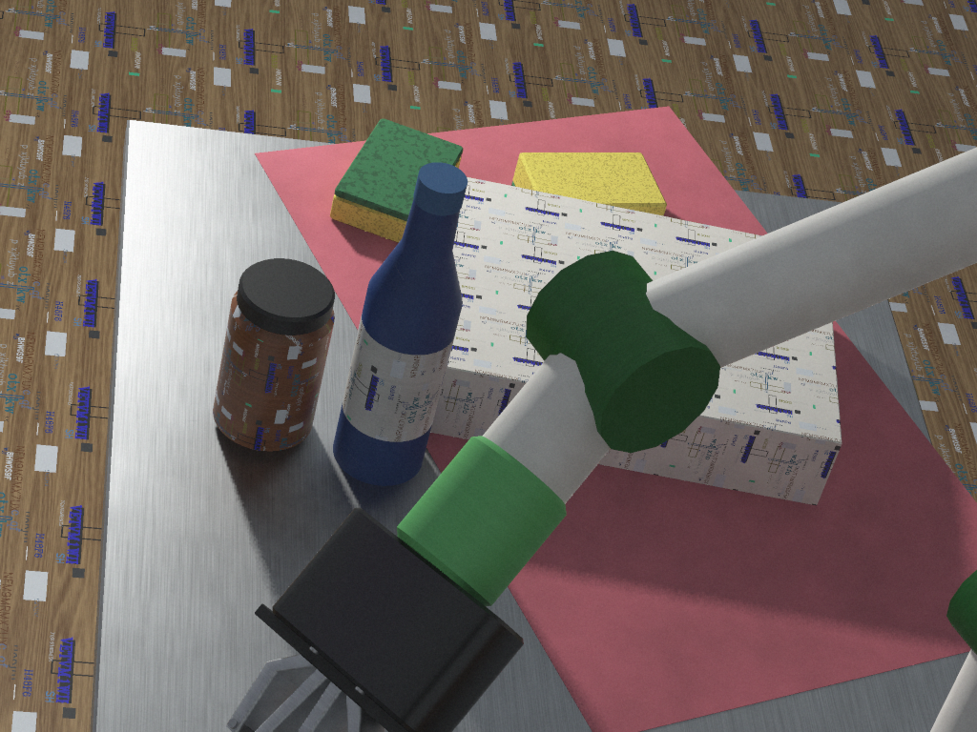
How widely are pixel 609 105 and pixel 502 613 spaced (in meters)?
2.144

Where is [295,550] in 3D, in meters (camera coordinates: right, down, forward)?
(-0.121, 0.115, 1.520)

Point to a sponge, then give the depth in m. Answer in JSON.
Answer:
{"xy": [387, 178], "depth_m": 1.778}

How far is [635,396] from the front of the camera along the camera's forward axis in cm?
106.2

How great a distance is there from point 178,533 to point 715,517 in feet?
1.181

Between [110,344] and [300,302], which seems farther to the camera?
[110,344]

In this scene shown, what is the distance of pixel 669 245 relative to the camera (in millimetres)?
1733

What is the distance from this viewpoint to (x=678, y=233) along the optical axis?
174.6 cm

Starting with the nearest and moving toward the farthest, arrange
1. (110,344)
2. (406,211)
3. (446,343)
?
(446,343) < (406,211) < (110,344)

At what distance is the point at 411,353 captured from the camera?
4.933 ft

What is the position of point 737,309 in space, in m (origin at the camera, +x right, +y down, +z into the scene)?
(0.109, -0.025, 1.066)

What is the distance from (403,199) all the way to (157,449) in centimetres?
30.5

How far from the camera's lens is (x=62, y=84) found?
3.354m

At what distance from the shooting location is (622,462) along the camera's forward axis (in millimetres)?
1632

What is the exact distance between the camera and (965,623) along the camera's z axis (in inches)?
52.24

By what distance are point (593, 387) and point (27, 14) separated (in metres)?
2.550

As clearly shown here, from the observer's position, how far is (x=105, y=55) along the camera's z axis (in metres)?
3.424

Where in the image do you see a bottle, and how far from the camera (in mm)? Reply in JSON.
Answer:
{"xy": [405, 339], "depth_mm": 1496}

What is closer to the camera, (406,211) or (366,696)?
(366,696)
